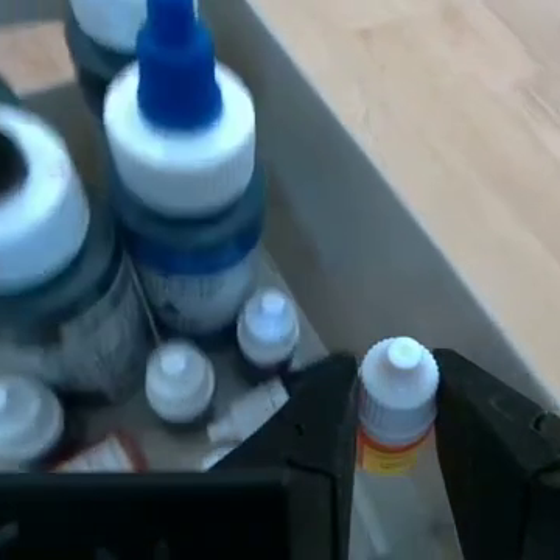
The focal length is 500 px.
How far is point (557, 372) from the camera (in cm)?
19.7
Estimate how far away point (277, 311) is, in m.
0.155
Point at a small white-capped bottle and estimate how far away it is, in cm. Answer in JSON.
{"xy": [268, 329], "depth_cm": 15.3}
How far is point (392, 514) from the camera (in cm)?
16.1
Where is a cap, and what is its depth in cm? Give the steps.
Location: (16, 409)
Endpoints: (16, 377), (16, 461)
Size in pixels = 461 - 377 = 84 px
Physical size ≈ 2.1 cm
Distance from the camera = focal length * physical size / size in pixels = 500 * 2.1 / 84 = 12.5 cm
